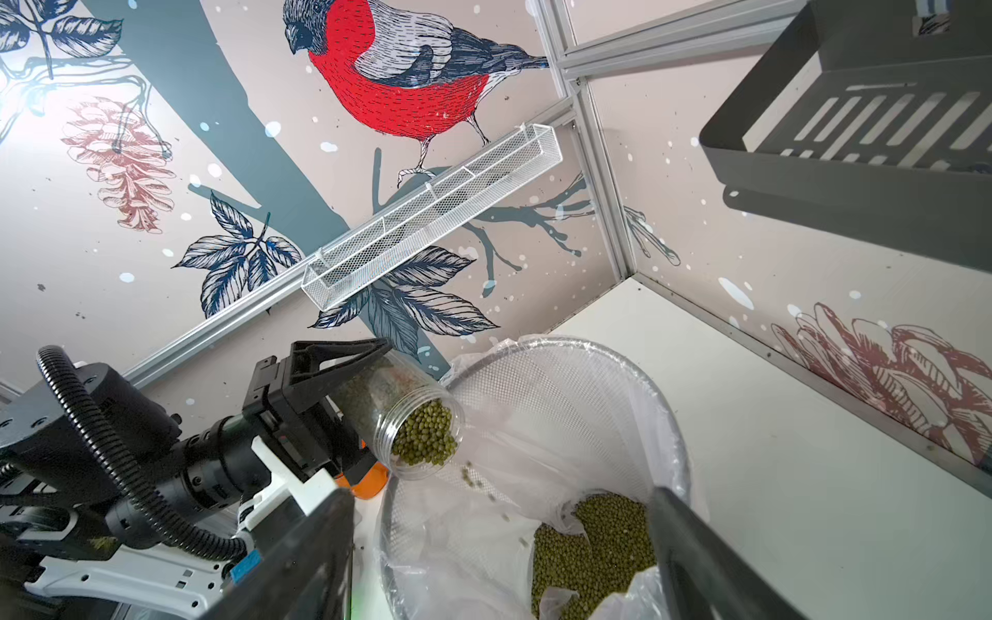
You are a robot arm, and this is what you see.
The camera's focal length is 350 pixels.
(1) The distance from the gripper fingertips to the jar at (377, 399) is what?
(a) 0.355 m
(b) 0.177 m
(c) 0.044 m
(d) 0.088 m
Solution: (b)
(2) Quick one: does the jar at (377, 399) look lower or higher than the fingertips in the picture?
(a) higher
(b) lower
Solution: (a)
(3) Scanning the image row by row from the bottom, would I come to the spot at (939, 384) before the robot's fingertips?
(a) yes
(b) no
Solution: (b)
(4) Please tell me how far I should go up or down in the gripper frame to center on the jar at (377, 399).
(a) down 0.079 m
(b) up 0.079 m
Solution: (a)
